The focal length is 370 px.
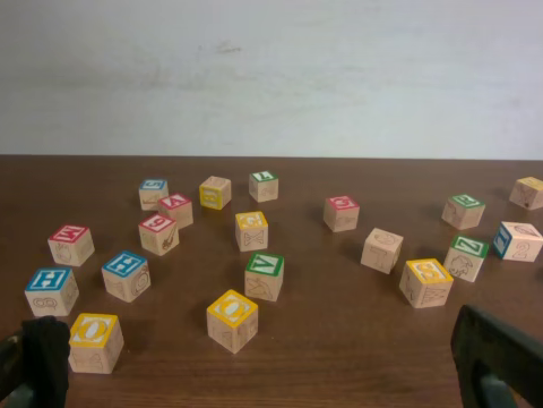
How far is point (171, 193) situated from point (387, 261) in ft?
0.99

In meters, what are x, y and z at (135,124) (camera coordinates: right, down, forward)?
(-0.227, -0.132, 0.597)

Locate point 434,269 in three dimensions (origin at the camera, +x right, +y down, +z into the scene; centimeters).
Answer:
(14.9, 6.0, 34.5)

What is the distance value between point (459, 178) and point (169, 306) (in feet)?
1.59

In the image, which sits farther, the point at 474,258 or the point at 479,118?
the point at 479,118

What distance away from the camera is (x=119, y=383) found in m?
0.26

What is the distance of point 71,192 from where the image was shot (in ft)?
1.65

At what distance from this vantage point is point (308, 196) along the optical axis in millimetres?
520

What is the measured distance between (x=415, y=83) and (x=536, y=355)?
588 millimetres

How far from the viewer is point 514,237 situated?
39.8 cm

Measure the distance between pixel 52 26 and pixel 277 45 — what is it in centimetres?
33.3

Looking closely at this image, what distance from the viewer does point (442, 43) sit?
1.837 feet

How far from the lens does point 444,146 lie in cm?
64.4

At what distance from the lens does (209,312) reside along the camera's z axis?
0.29 m

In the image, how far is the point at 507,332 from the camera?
78 mm

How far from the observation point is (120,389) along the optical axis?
0.26 meters

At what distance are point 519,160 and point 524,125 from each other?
2.53 inches

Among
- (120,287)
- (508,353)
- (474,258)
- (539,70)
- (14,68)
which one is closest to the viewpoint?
(508,353)

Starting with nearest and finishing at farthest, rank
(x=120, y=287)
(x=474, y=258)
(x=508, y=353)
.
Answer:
1. (x=508, y=353)
2. (x=120, y=287)
3. (x=474, y=258)

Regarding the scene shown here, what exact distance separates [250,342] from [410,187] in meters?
0.37

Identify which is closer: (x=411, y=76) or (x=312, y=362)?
(x=312, y=362)

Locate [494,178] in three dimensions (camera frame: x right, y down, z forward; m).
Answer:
(0.349, -0.040, 0.594)

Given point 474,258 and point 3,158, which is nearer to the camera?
point 474,258
